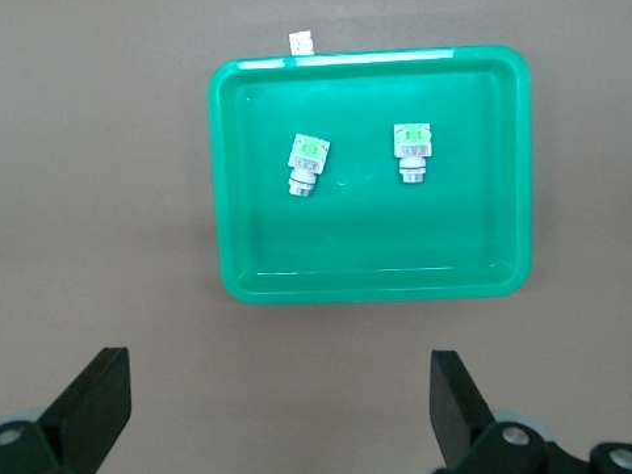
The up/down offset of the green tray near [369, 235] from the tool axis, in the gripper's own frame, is 47 mm down.
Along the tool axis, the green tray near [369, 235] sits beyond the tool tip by 398 mm.
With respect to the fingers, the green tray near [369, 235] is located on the right.
